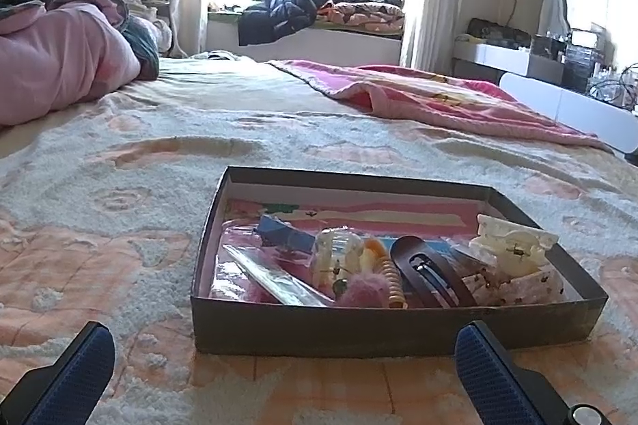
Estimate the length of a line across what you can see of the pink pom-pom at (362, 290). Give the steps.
Actual span ≈ 2.7 cm
Opposite edges: (345, 290), (389, 290)
Span in pixels = 389 - 345 = 44 px
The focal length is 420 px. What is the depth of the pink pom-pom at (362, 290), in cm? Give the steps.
Distance from the camera = focal length × actual span / span in pixels = 420 × 2.7 / 44 = 25.8 cm
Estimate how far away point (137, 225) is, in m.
0.38
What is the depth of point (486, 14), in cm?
271.2
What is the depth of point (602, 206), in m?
0.49
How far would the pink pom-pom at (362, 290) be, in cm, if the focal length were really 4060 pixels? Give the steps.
Distance from the camera = focal length × actual span / span in pixels = 4060 × 2.7 / 44 = 249.1 cm
